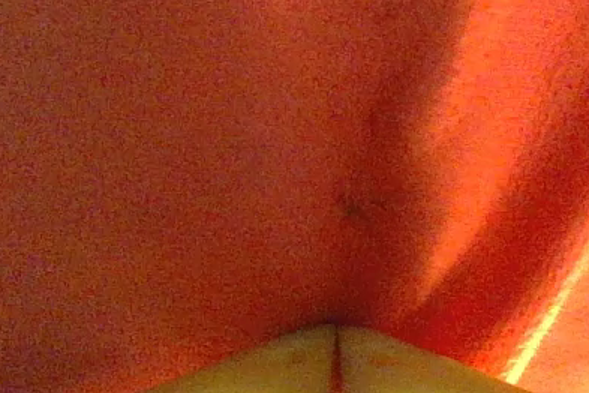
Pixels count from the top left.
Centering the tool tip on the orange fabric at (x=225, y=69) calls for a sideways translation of 15 mm left.
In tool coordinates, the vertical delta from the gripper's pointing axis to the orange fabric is 47 mm up.
